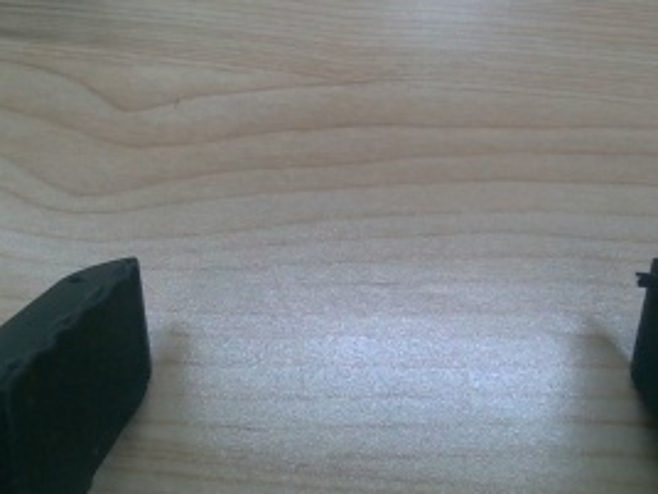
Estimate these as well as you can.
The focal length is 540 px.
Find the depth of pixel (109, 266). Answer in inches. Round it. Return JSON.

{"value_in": 3}

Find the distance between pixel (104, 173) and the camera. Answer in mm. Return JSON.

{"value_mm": 124}

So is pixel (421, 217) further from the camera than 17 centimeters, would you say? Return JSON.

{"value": false}

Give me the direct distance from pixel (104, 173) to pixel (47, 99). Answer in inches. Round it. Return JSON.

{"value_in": 1}

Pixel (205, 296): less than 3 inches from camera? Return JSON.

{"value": false}

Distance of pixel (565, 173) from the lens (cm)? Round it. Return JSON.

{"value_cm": 12}

